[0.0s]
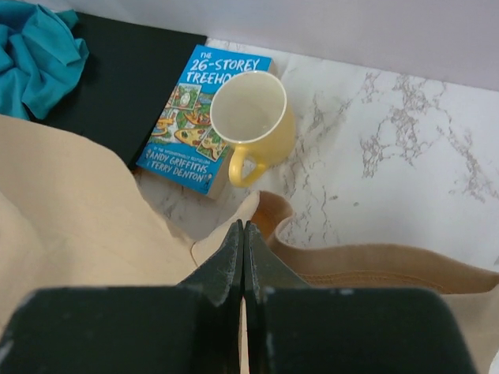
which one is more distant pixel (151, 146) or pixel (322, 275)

pixel (151, 146)

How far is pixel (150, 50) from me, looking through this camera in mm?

488

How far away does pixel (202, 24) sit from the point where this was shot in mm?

453

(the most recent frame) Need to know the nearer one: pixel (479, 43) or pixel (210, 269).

pixel (210, 269)

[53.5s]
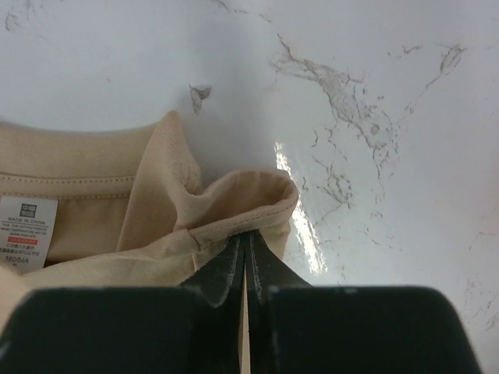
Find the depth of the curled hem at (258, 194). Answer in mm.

143

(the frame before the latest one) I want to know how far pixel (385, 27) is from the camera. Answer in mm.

319

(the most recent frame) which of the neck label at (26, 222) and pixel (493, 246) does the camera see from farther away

pixel (493, 246)

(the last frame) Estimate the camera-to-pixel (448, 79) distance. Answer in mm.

137

